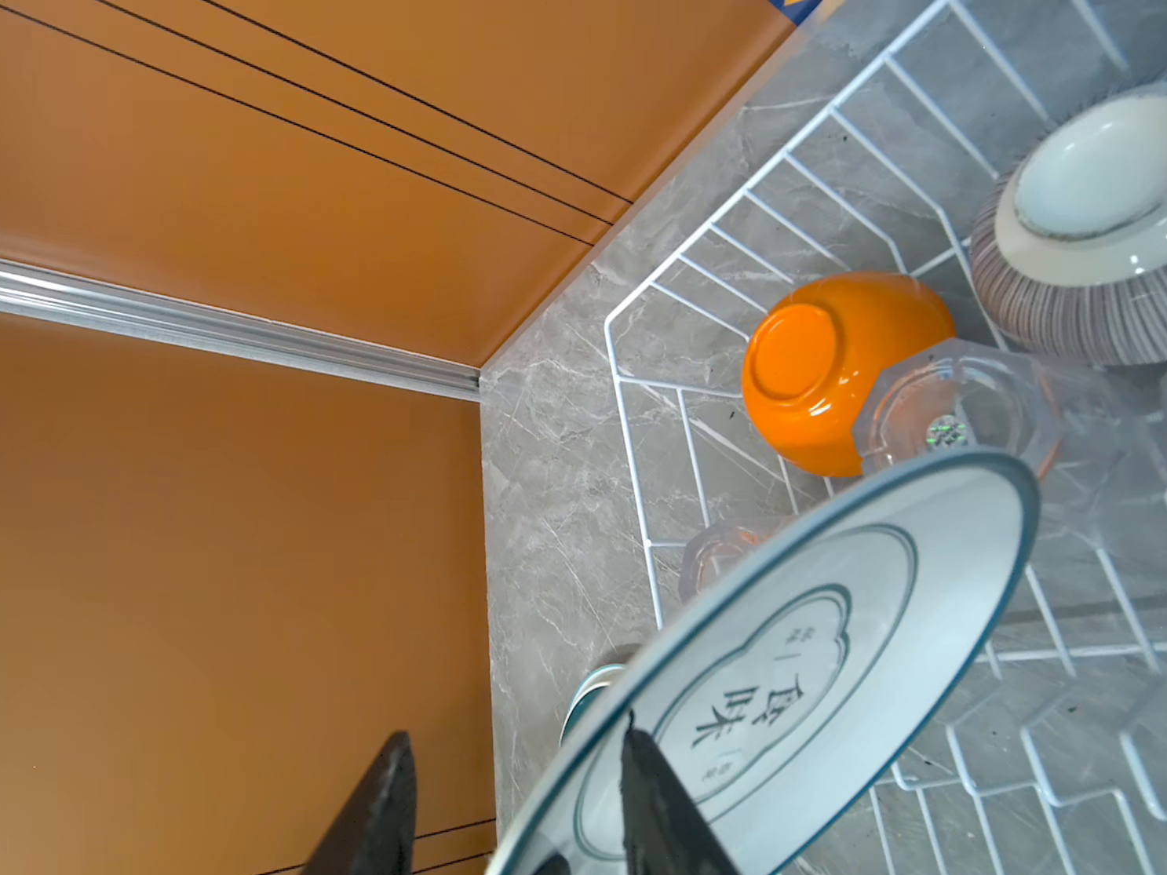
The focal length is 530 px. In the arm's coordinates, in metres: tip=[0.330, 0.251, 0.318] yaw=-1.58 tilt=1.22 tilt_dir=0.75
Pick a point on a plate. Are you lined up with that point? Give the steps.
Plate: pixel (809, 661)
Going straight down, the gripper lands at: (577, 748)
Error right in the picture: about 0.000 m
Error up in the picture: about 0.012 m
Picture right, in the arm's axes = (cos(yaw), sin(yaw)) = (cos(-1.58), sin(-1.58)) = (-0.009, -1.000)
Picture up, in the arm's axes = (-sin(yaw), cos(yaw)) = (1.000, -0.009)
Move = error right * picture right + error up * picture up = 0.000 * (-0.009, -1.000) + 0.012 * (1.000, -0.009) = (0.012, 0.000) m
Target = tip + move = (0.330, 0.251) + (0.012, 0.000) = (0.342, 0.251) m
Distance to move = sqrt(0.012^2 + 0.000^2) = 0.012 m
Lined up (within 0.02 m)? 0.012 < 0.02, so yes
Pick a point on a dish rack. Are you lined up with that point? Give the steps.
Dish rack: pixel (1081, 806)
Going straight down, the gripper lands at: (577, 748)
Error right in the picture: about -0.021 m, after correcting for the viewing angle (in raw pixels, the point is right of the landing spot)
Error up in the picture: about -0.054 m
Picture right, in the arm's axes = (cos(yaw), sin(yaw)) = (cos(-1.58), sin(-1.58)) = (-0.009, -1.000)
Picture up, in the arm's axes = (-sin(yaw), cos(yaw)) = (1.000, -0.009)
Move = error right * picture right + error up * picture up = -0.021 * (-0.009, -1.000) + (-0.054) * (1.000, -0.009) = (-0.054, 0.021) m
Target = tip + move = (0.330, 0.251) + (-0.054, 0.021) = (0.276, 0.272) m
Distance to move = sqrt((-0.054)^2 + 0.021^2) = 0.058 m
Lined up (within 0.02 m)? 0.058 >= 0.02, so no
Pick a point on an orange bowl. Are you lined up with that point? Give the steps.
Orange bowl: pixel (851, 322)
Going straight down, the gripper lands at: (577, 748)
Error right in the picture: about -0.040 m, after correcting for the viewing angle (in raw pixels, the point is right of the landing spot)
Error up in the picture: about 0.163 m
Picture right, in the arm's axes = (cos(yaw), sin(yaw)) = (cos(-1.58), sin(-1.58)) = (-0.009, -1.000)
Picture up, in the arm's axes = (-sin(yaw), cos(yaw)) = (1.000, -0.009)
Move = error right * picture right + error up * picture up = -0.040 * (-0.009, -1.000) + 0.163 * (1.000, -0.009) = (0.163, 0.039) m
Target = tip + move = (0.330, 0.251) + (0.163, 0.039) = (0.493, 0.290) m
Distance to move = sqrt(0.163^2 + 0.039^2) = 0.168 m
Lined up (within 0.02 m)? 0.168 >= 0.02, so no
